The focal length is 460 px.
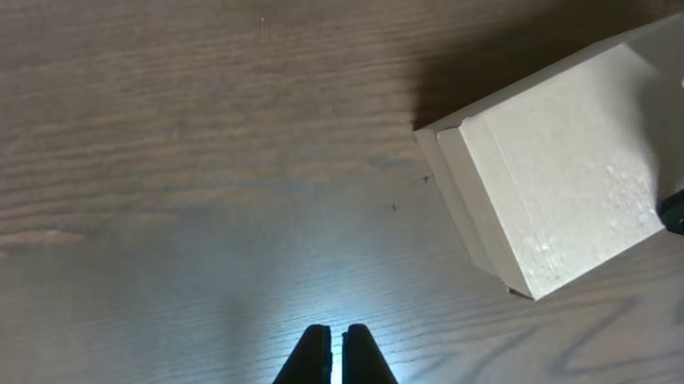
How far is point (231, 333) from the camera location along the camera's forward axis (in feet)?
1.297

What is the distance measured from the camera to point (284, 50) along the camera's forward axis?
39.1 cm

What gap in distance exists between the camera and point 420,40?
40.9 centimetres

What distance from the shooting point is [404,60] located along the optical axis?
0.408 m

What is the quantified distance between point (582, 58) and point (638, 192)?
0.106 metres

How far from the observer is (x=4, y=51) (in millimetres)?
356

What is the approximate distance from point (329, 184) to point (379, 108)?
80 mm

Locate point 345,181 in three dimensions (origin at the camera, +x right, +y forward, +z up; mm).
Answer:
(3, 404, 9)

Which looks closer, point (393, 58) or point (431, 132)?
point (431, 132)

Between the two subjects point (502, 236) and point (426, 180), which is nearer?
point (502, 236)

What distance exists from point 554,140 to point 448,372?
235mm

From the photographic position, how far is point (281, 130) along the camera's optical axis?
0.393 m

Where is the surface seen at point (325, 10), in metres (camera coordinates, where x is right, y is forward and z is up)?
(-0.014, 0.395, 0.157)

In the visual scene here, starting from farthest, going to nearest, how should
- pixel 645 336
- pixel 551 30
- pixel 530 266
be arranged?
pixel 645 336 → pixel 551 30 → pixel 530 266

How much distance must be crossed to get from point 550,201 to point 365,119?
165 millimetres

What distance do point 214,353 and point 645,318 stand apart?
0.418 m

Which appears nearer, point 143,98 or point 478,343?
point 143,98

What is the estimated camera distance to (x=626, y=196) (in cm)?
33.2

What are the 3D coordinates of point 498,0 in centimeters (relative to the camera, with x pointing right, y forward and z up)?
(14.3, 41.9, 17.6)

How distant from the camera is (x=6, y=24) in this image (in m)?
0.355

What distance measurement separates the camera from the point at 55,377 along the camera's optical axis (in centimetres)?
37.5

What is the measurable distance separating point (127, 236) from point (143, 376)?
0.120 meters

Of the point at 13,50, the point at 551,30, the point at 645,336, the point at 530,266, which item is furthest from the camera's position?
the point at 645,336
